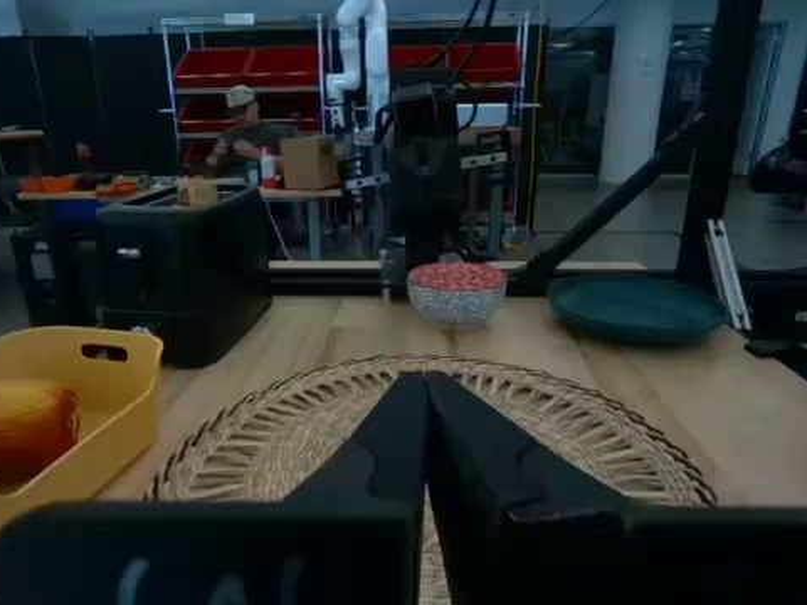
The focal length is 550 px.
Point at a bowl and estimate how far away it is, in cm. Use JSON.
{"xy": [454, 288], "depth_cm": 65.8}
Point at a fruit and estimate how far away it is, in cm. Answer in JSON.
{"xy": [5, 420], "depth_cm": 36.4}
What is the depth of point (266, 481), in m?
0.382
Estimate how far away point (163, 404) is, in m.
0.495
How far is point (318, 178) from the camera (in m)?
2.700
